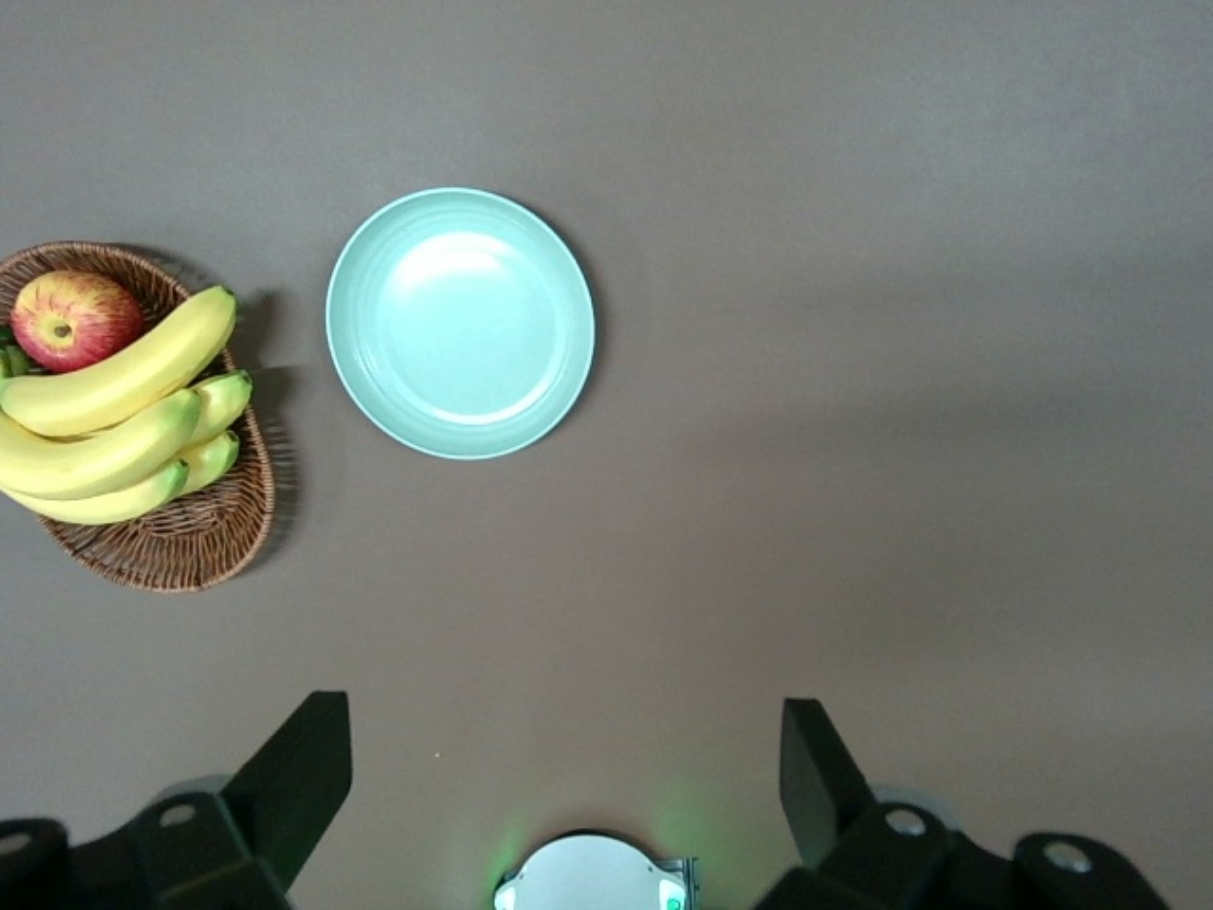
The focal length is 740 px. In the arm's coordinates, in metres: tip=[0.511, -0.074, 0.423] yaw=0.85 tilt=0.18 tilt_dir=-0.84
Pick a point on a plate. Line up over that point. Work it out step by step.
Plate: pixel (461, 311)
Where the gripper would land: (610, 398)
Error right in the picture ≈ -0.111 m
Error up in the picture ≈ 0.070 m
Picture right, in the arm's axes = (cos(yaw), sin(yaw)) = (cos(0.85), sin(0.85)) = (0.660, 0.751)
Picture up, in the arm's axes = (-sin(yaw), cos(yaw)) = (-0.751, 0.660)
Move = error right × picture right + error up × picture up = -0.111 × (0.660, 0.751) + 0.070 × (-0.751, 0.660) = (-0.126, -0.037) m
Goal = tip + move = (0.511, -0.074) + (-0.126, -0.037) = (0.385, -0.111) m
Length of the move = √((-0.126)² + (-0.037)²) = 0.131 m
Lined up to begin with (within 0.02 m)? 0.131 ≥ 0.02, so no
